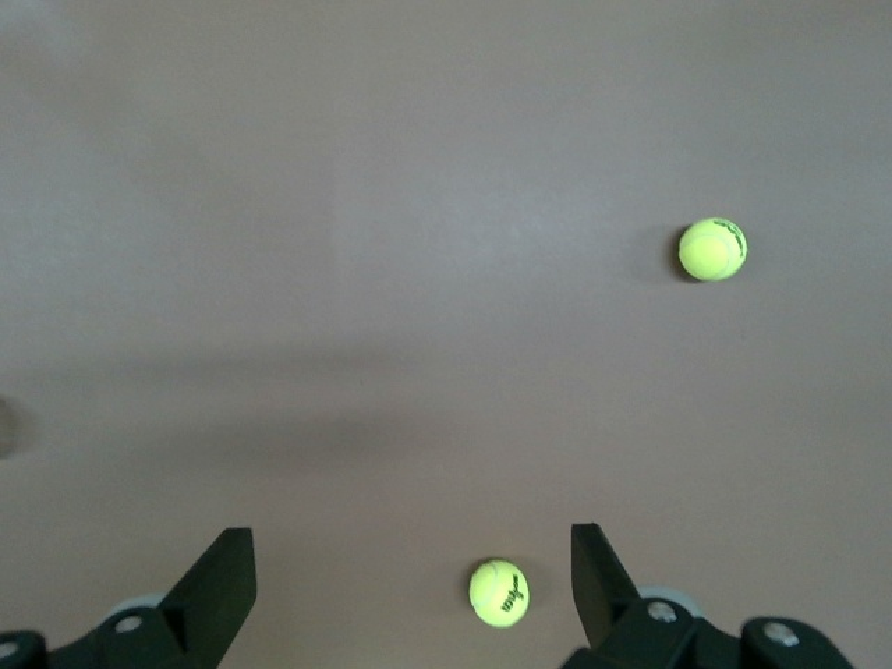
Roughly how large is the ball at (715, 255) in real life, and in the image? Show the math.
True size ~ 6.6 cm
Edges: (699, 222), (727, 278)
Size in pixels = sqrt((727 - 699)**2 + (278 - 222)**2) = 63 px
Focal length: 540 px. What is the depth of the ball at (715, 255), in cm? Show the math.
Depth = focal length * true size / size in pixels = 540 * 6.6 / 63 = 56.6 cm
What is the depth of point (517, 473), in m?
0.63
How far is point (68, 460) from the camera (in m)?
0.61
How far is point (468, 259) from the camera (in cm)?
60.2
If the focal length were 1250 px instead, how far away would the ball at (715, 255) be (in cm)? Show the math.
Depth = focal length * true size / size in pixels = 1250 * 6.6 / 63 = 131.0 cm
